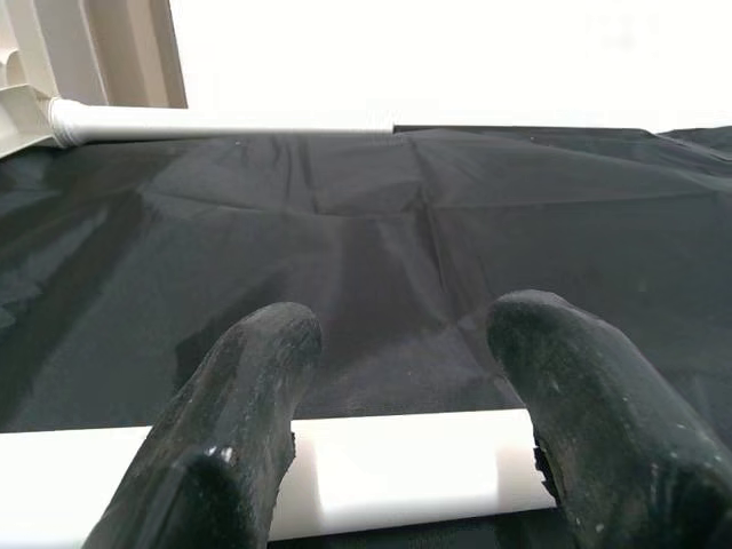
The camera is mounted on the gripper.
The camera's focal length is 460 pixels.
(1) How far from the camera would you say point (203, 373) is?
Options: 208 millimeters | 70 millimeters | 121 millimeters | 41 millimeters
Solution: 70 millimeters
(2) So how far away from us is point (365, 381) in this picture?
Options: 356 millimeters | 208 millimeters
Solution: 208 millimeters
(3) Tell me the distance from the viewpoint to point (436, 18).
Options: 298 millimeters | 501 millimeters | 178 millimeters
Solution: 501 millimeters
(4) What's the z-distance of point (395, 411) from the camera?
Options: 194 millimeters | 118 millimeters | 319 millimeters
Solution: 194 millimeters
